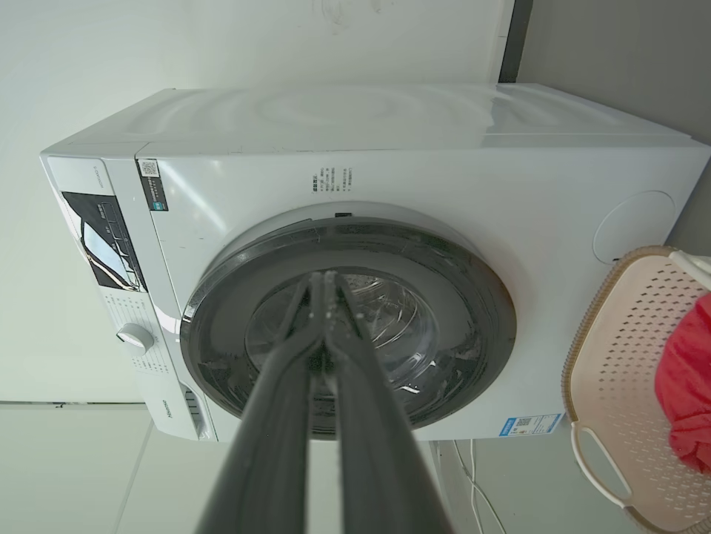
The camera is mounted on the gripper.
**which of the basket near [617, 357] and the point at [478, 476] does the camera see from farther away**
The point at [478, 476]

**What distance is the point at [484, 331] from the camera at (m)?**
0.549 m

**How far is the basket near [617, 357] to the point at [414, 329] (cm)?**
29.8 cm

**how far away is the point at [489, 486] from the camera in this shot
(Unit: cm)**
116.1 cm

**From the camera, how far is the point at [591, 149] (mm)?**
475 mm

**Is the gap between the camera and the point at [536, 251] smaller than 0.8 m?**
Yes

